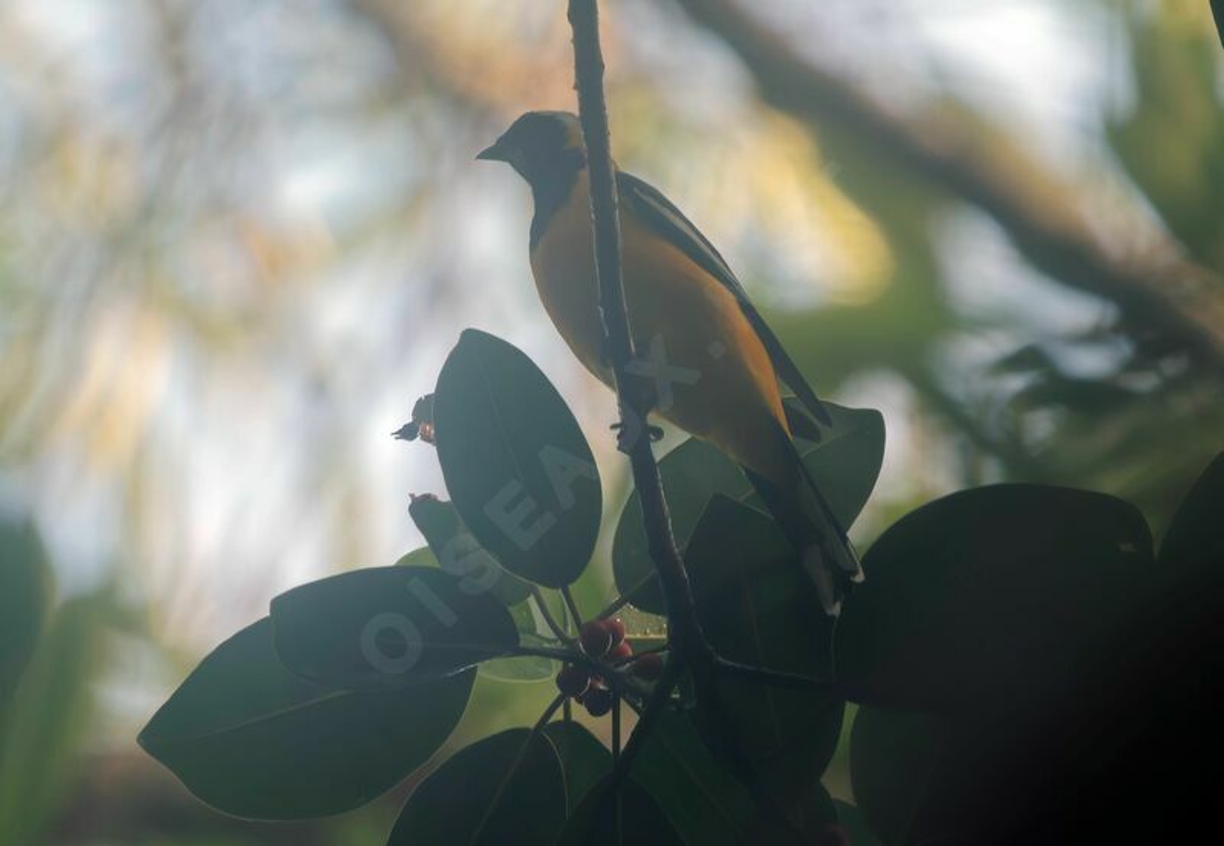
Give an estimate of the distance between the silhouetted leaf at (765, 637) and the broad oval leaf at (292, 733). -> 5.0 inches.
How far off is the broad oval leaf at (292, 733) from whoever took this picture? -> 18.5 inches.
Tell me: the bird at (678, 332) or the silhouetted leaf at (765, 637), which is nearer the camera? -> The silhouetted leaf.
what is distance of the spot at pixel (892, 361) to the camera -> 31.6 inches.
